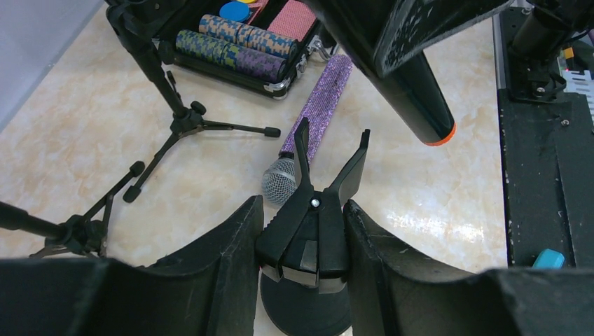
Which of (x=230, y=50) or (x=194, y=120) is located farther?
(x=230, y=50)

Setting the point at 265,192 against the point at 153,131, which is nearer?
the point at 265,192

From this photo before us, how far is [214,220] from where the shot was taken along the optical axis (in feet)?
1.215

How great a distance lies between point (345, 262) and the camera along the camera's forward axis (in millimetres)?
115

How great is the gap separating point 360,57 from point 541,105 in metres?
0.404

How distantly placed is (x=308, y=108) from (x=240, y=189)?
0.136 metres

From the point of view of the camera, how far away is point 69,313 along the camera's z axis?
0.032 m

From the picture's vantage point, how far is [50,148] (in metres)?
0.428

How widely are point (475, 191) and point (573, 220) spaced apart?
0.105 meters

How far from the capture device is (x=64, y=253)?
1.149 ft

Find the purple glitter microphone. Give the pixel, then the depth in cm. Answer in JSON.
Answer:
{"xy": [319, 105], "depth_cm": 39.4}

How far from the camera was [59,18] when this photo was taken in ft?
1.762

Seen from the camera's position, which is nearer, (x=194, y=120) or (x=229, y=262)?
(x=229, y=262)

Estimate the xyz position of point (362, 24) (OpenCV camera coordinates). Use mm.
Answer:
(28, -67, 140)

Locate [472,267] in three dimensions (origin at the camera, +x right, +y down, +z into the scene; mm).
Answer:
(189, 110, 333)

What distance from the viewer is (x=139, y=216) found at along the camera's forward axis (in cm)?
37.7

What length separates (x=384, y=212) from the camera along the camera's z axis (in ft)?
1.200

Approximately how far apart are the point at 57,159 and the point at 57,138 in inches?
1.45
